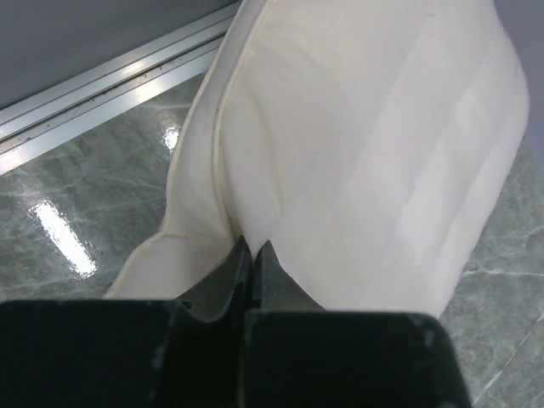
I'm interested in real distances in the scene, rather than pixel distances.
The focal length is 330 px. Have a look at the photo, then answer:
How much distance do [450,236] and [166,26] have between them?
0.284 meters

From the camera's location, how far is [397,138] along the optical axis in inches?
8.58

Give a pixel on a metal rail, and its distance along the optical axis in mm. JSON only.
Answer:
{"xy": [111, 81], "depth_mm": 266}

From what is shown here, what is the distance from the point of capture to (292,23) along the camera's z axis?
187 millimetres

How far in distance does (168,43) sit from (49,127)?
11.7cm

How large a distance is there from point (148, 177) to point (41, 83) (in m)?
0.105

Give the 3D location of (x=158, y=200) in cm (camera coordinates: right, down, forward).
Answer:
(-9.3, -0.5, 27.6)

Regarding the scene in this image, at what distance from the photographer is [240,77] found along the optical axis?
0.178 m

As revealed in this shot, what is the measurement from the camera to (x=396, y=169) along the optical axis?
22.0cm

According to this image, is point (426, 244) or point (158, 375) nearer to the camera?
point (158, 375)

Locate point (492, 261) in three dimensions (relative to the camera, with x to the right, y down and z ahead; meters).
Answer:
(0.264, 0.066, 0.391)

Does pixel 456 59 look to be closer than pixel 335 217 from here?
No

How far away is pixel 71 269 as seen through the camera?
260 millimetres

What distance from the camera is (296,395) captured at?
0.029 m

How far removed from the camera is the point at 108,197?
0.265 m

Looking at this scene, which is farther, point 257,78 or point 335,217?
point 335,217

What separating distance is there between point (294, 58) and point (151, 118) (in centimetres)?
14.0

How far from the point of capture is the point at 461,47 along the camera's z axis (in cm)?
23.4
